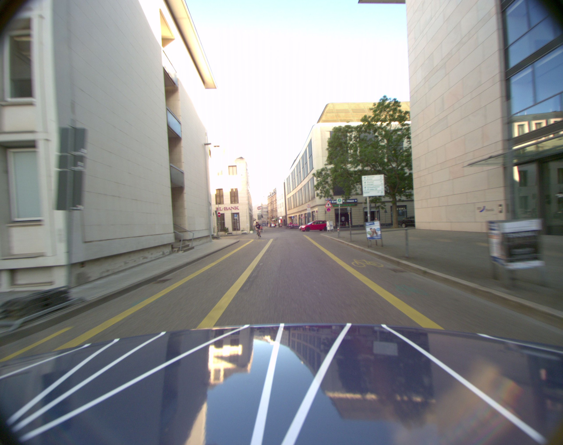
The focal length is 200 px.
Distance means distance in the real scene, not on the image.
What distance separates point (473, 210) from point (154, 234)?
17276 millimetres

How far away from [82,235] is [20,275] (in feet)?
5.43

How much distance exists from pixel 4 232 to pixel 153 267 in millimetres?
4001

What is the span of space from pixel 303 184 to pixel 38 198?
43.7m

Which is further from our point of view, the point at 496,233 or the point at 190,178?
the point at 190,178

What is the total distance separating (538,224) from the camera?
869 cm

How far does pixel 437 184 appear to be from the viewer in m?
14.1

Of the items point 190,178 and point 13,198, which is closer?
point 13,198

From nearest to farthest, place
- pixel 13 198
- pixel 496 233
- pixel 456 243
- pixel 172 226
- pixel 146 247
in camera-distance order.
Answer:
pixel 496 233, pixel 13 198, pixel 146 247, pixel 456 243, pixel 172 226

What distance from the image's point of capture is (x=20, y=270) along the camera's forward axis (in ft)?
16.5

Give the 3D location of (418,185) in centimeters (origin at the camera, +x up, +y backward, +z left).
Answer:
(323, -1609, -1102)

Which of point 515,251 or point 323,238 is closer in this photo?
point 515,251

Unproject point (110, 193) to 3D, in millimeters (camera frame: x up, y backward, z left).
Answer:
(1063, -6791, 5915)

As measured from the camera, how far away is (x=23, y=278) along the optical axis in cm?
529

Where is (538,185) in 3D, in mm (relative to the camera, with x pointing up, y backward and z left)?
(1693, -8657, -11198)

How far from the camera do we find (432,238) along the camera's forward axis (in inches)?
446

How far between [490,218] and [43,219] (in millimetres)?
18094

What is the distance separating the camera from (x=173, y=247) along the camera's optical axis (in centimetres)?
1127

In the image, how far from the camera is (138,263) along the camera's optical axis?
8.21 meters

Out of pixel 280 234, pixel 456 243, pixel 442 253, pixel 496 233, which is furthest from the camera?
pixel 280 234

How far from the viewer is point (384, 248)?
9.55m

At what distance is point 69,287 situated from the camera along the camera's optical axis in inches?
211

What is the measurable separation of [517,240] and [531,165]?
9370 mm
